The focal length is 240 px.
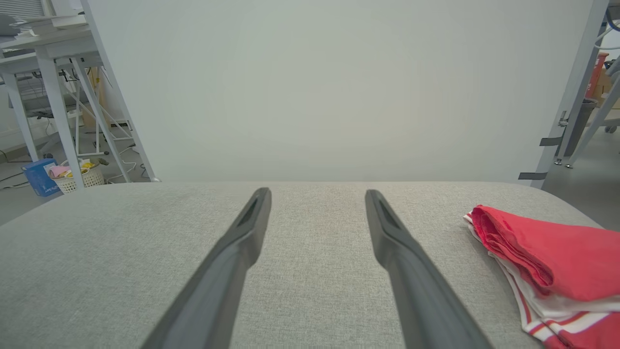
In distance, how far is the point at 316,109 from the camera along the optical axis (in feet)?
2.07

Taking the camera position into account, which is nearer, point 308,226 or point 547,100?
point 308,226

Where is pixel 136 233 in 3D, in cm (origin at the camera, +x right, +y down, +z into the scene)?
(-26.4, 9.2, 36.2)

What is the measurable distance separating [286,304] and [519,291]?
0.755ft

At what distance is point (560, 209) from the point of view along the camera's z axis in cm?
36.1

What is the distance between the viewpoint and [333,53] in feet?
1.84

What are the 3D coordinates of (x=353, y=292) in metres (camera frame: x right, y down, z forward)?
(0.047, 0.122, 0.244)

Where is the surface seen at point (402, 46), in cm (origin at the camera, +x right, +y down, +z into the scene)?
(21.3, -28.4, 52.7)

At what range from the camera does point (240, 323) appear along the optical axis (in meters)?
0.23

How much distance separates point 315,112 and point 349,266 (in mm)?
451

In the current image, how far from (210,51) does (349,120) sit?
403mm

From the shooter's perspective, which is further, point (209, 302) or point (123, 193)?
point (123, 193)

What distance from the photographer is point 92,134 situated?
2.41 m

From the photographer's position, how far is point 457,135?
591mm

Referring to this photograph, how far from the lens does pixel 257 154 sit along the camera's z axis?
0.73 meters

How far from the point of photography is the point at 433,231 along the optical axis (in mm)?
318

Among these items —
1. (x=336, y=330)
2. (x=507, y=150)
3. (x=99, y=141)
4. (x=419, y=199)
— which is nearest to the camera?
(x=336, y=330)

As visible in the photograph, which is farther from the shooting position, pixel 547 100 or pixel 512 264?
pixel 547 100

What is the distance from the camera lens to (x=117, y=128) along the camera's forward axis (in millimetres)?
2797

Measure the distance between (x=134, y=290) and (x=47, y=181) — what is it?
1.86 m

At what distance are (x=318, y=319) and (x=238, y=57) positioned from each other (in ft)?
2.00

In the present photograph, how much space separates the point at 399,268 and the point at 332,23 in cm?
58.9

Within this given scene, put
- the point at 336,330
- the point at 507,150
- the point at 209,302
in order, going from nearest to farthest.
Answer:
1. the point at 209,302
2. the point at 336,330
3. the point at 507,150
